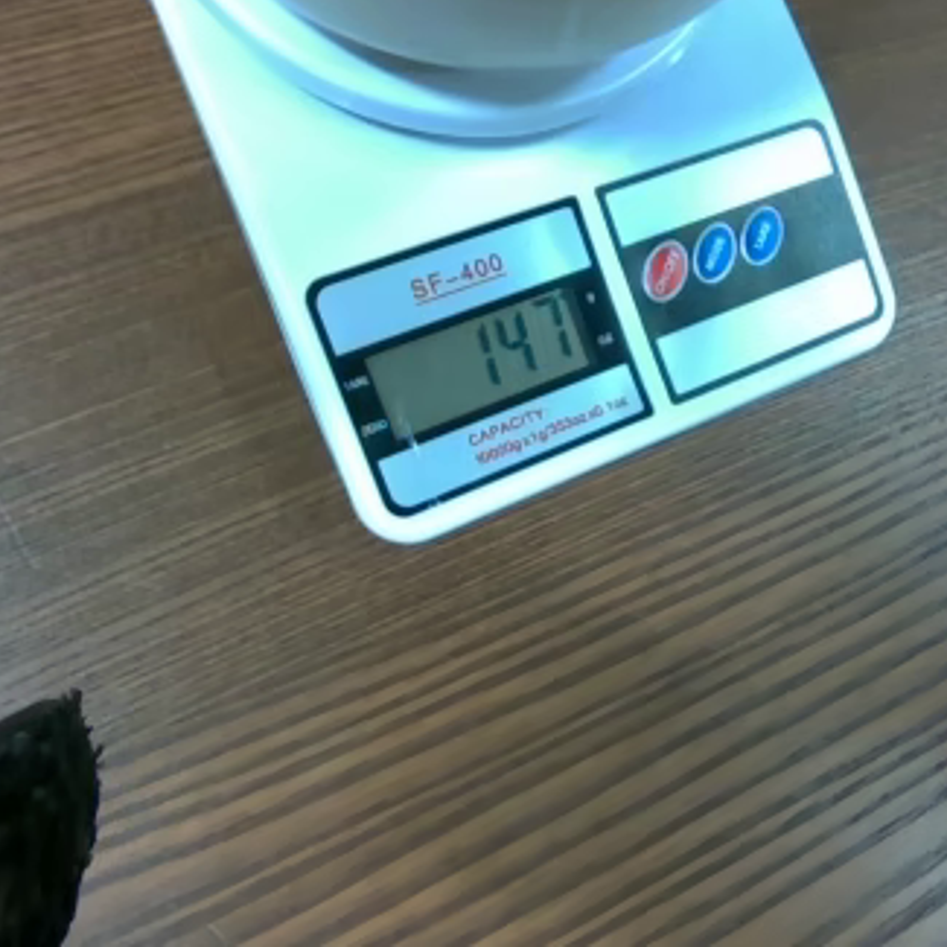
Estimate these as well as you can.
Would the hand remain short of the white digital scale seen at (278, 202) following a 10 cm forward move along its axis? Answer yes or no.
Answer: yes
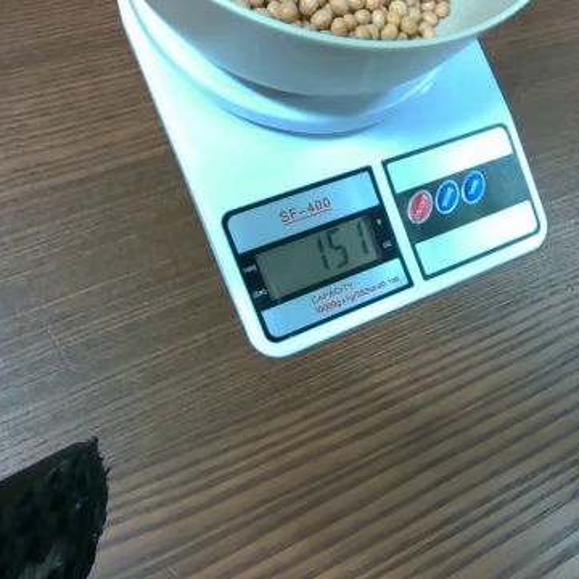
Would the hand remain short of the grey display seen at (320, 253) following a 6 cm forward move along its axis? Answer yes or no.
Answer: yes
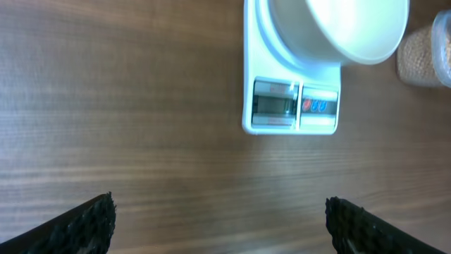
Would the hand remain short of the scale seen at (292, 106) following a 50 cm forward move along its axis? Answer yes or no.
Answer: no
